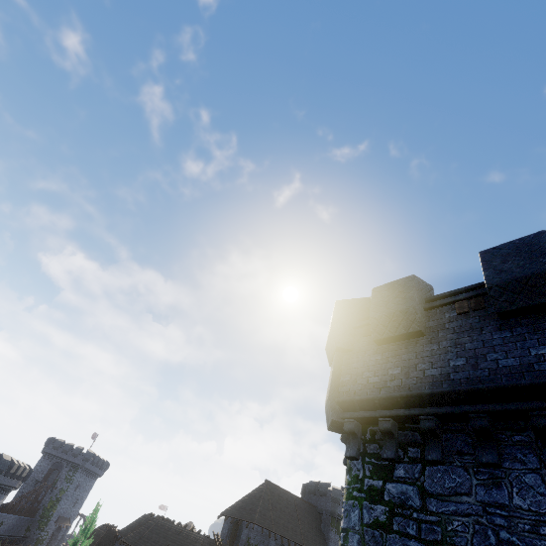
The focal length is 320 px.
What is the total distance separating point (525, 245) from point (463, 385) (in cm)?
350

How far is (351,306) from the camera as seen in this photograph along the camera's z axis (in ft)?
35.1

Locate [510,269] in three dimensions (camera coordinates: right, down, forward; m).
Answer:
(5.29, -0.06, 7.18)

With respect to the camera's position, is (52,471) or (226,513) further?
(52,471)

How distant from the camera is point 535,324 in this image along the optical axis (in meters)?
6.60

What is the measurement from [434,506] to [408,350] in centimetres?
328

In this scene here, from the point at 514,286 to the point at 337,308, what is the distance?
487cm

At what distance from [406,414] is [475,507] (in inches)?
74.8

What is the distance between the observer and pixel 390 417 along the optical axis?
757cm

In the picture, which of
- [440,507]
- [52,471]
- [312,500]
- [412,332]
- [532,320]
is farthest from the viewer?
[52,471]

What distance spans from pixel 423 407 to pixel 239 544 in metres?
43.8

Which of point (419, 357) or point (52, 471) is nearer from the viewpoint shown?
point (419, 357)

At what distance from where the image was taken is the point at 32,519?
59.5m

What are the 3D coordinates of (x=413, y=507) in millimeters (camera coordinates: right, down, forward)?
(2814, 4723, 6416)

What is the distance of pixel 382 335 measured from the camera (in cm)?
877

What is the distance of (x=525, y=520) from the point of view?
5.26m

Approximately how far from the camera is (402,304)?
28.5ft

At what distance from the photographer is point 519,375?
622cm

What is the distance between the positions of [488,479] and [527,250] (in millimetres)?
4794

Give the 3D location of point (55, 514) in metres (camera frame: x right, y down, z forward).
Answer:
(-43.69, 48.93, 62.87)

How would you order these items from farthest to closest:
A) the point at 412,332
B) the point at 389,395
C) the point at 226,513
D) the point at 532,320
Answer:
the point at 226,513, the point at 412,332, the point at 389,395, the point at 532,320

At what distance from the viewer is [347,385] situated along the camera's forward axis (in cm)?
888

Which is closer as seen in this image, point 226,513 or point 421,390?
point 421,390
